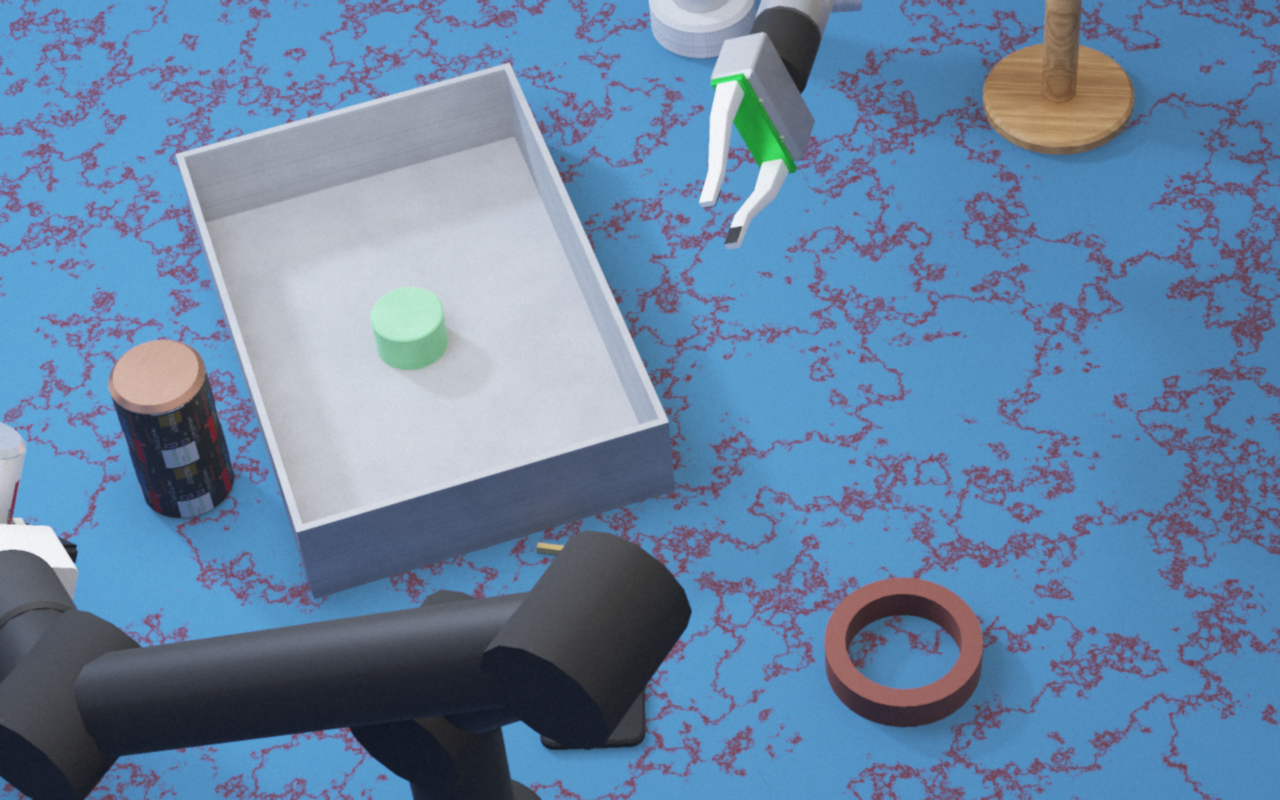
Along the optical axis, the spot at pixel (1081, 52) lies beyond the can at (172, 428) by 0.30 m.
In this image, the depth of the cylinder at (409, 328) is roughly 2.09 m.
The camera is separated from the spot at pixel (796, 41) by 1.98 m.
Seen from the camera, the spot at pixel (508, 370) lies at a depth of 2.10 m.
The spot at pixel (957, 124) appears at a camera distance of 2.24 m.
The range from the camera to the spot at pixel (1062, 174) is 2.20 m.
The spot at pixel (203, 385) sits 1.96 m from the camera.
